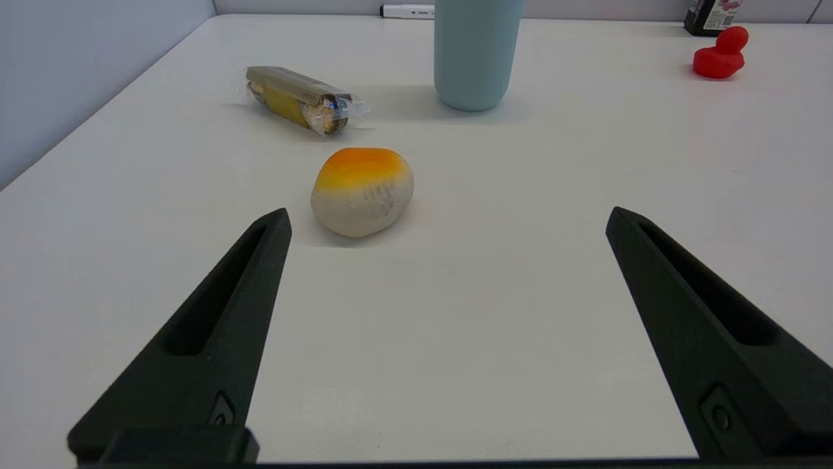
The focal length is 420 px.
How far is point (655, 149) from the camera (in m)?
0.335
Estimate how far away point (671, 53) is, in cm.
49.5
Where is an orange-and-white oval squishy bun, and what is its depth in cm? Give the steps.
Pixel: (362, 191)
Edge pixels: (312, 192), (412, 192)
Apparent size = 412 - 312 = 100 px
Actual size: about 6.0 cm
Depth = focal length * actual size / apparent size = 420 * 6.0 / 100 = 25.2 cm
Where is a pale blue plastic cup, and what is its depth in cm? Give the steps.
Pixel: (476, 23)
Edge pixels: (434, 55), (513, 55)
Apparent size = 513 - 434 = 79 px
Actual size: about 6.6 cm
Depth = focal length * actual size / apparent size = 420 * 6.6 / 79 = 35.1 cm
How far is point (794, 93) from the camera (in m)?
0.413
